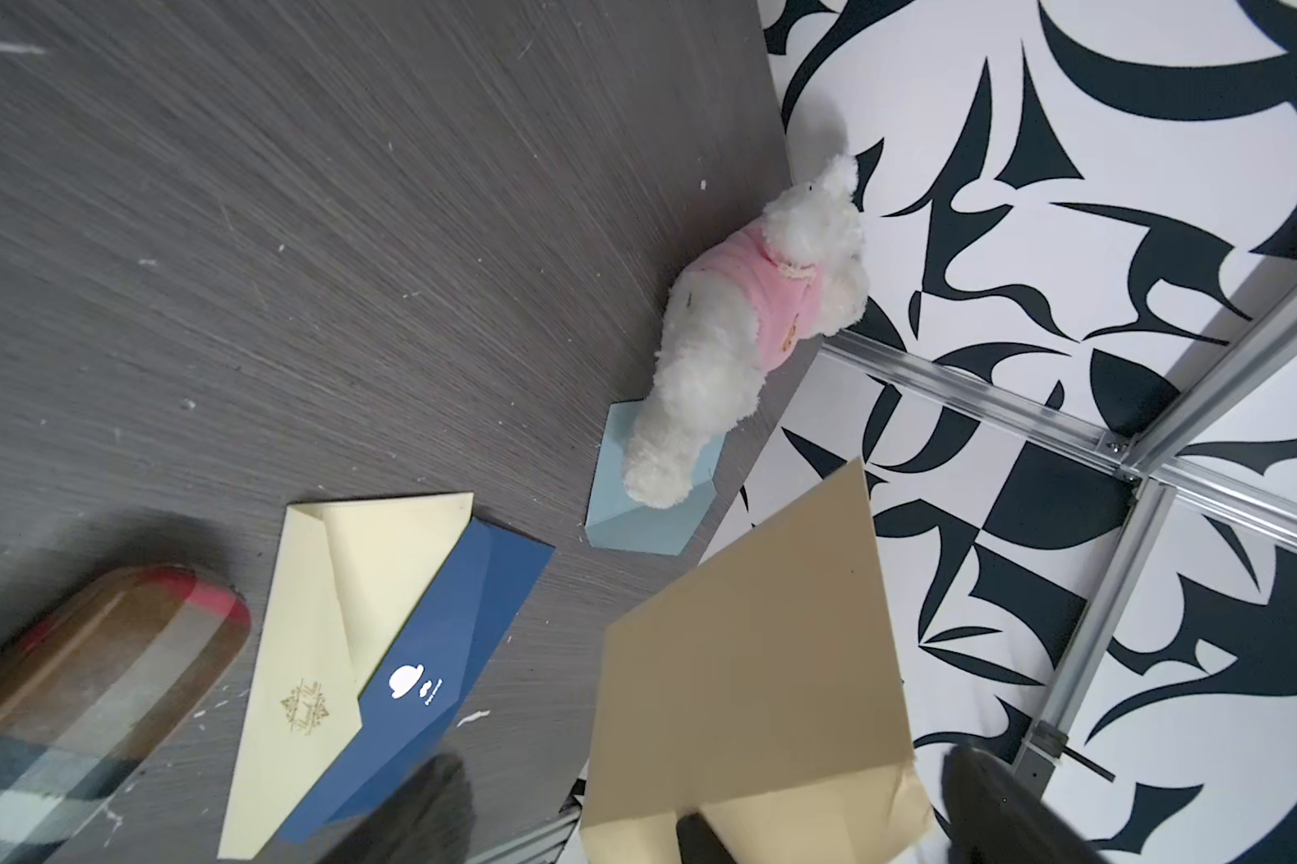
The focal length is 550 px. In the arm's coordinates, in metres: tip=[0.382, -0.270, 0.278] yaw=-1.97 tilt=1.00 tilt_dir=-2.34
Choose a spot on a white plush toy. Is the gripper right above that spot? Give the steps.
White plush toy: at (775, 289)
Where the gripper would land: (116, 323)
Error right in the picture ~ 0.315 m
Error up in the picture ~ -0.092 m (measured in the arm's xy plane; from this camera angle, the point appears above the landing spot)
Picture right, in the arm's axes = (cos(yaw), sin(yaw)) = (cos(-1.97), sin(-1.97)) = (-0.389, -0.921)
Picture up, in the arm's axes = (-sin(yaw), cos(yaw)) = (0.921, -0.389)
Move = error right * picture right + error up * picture up = 0.315 * (-0.389, -0.921) + (-0.092) * (0.921, -0.389) = (-0.207, -0.254) m
Target = tip + move = (0.382, -0.270) + (-0.207, -0.254) = (0.175, -0.524) m
Distance to move = sqrt((-0.207)**2 + (-0.254)**2) = 0.328 m
Lined up (within 0.02 m)? 0.328 >= 0.02, so no
